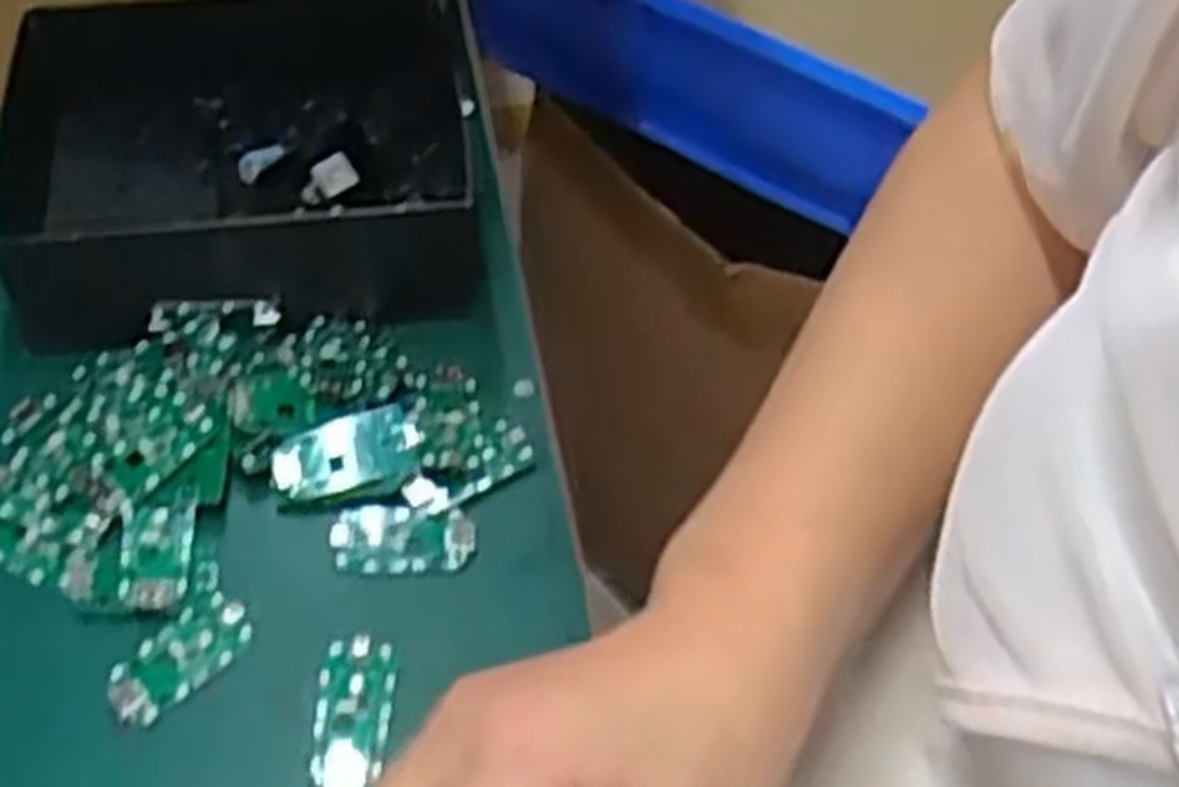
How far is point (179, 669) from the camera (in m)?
0.58
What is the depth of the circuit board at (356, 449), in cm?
63.6
